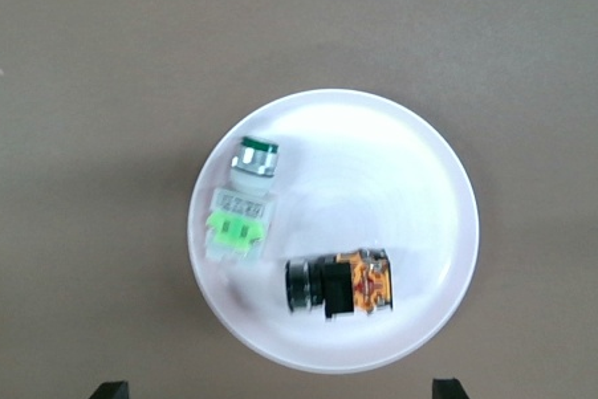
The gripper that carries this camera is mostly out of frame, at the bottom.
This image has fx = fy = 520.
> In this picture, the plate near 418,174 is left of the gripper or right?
right
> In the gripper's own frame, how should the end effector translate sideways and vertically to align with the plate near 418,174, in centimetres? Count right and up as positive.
7.9, 5.8
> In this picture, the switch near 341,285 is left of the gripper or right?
right
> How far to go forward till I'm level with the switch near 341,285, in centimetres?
15.8
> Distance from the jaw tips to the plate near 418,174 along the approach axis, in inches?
6.9
